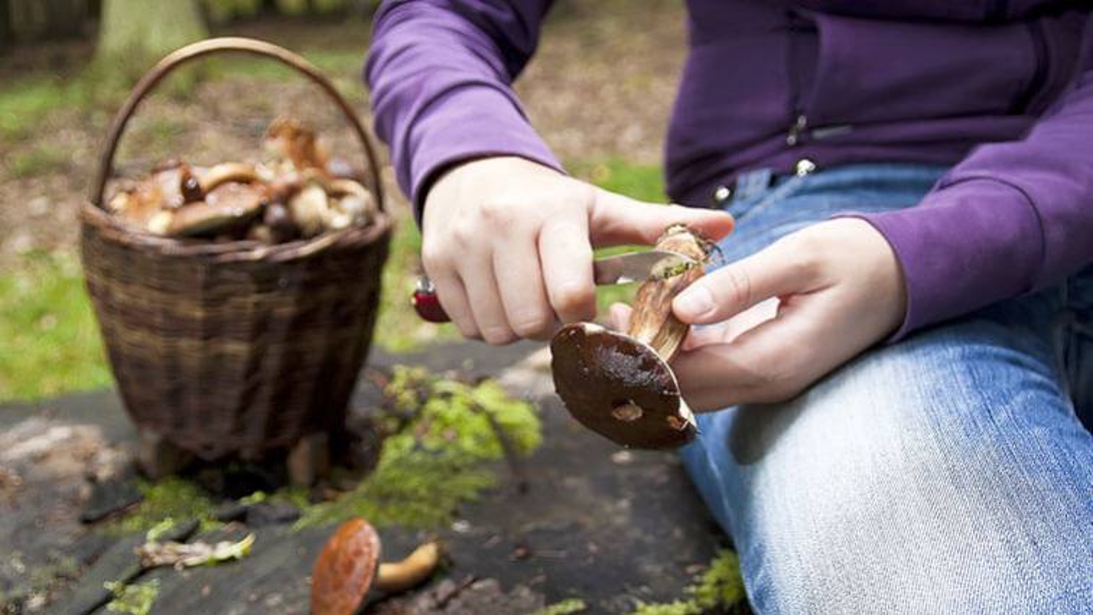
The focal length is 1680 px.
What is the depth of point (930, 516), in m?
0.788
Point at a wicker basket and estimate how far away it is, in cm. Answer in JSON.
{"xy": [234, 311], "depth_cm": 115.9}
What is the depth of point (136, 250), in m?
1.149
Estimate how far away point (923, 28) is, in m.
0.946
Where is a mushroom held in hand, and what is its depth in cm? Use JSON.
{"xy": [634, 361], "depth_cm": 76.0}
